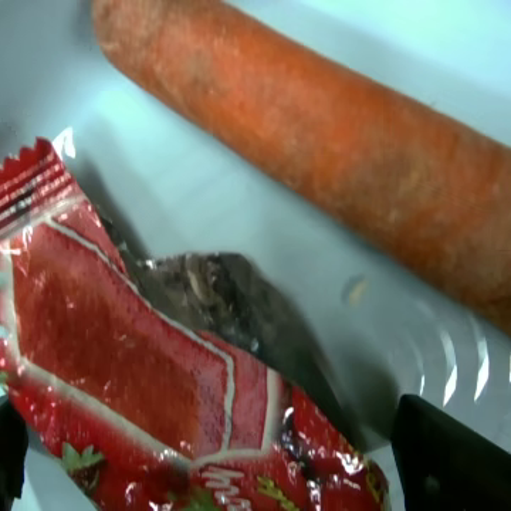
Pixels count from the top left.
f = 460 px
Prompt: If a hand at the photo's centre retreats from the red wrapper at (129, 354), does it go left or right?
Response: Right.

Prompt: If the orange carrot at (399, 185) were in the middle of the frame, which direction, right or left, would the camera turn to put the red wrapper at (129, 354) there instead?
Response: Left.

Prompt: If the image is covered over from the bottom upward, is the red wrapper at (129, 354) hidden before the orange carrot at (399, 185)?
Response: Yes.

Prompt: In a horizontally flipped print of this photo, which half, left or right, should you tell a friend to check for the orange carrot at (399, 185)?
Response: Left.

